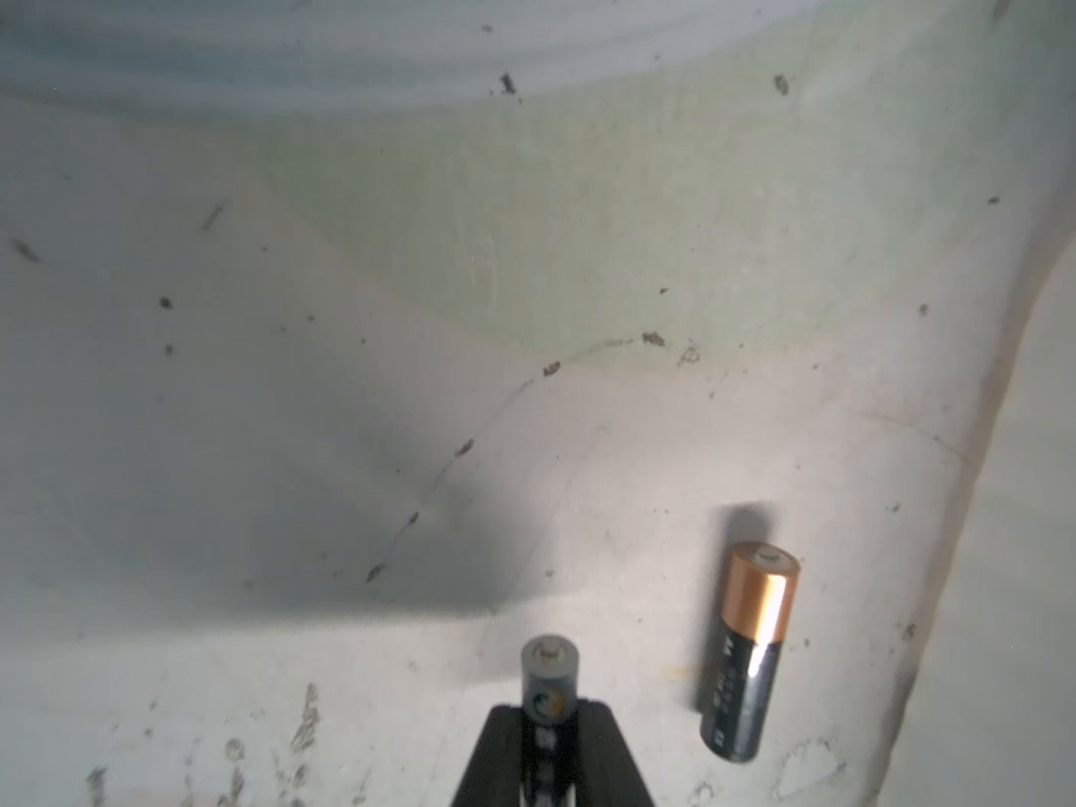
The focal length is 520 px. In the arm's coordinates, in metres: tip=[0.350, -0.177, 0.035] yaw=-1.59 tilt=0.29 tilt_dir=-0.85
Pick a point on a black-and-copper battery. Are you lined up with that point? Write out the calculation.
Black-and-copper battery: pixel (760, 565)
Going straight down, the gripper lands at: (549, 708)
Error right in the image ≈ 0.049 m
Error up in the image ≈ 0.015 m
Image right, in the arm's axes = (cos(yaw), sin(yaw)) = (cos(-1.59), sin(-1.59)) = (-0.019, -1.000)
Image up, in the arm's axes = (-sin(yaw), cos(yaw)) = (1.000, -0.019)
Move = error right × image right + error up × image up = 0.049 × (-0.019, -1.000) + 0.015 × (1.000, -0.019) = (0.014, -0.049) m
New position = tip + move = (0.350, -0.177) + (0.014, -0.049) = (0.364, -0.226) m
Distance to move = √(0.014² + (-0.049)²) = 0.051 m
Lined up (within 0.02 m)? 0.051 ≥ 0.02, so no
